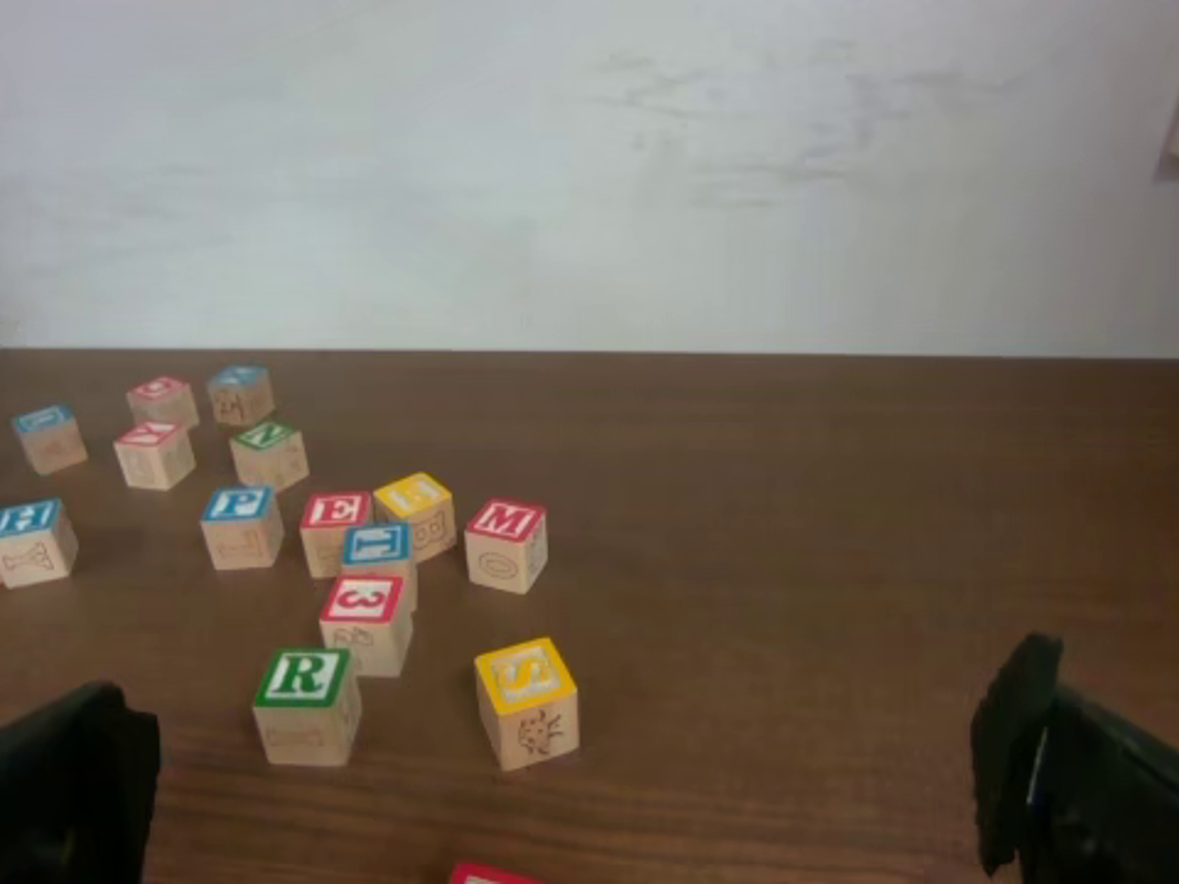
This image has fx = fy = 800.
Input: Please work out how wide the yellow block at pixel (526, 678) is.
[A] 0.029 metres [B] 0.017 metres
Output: A
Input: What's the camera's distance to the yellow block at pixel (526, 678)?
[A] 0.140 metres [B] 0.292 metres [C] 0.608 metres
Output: B
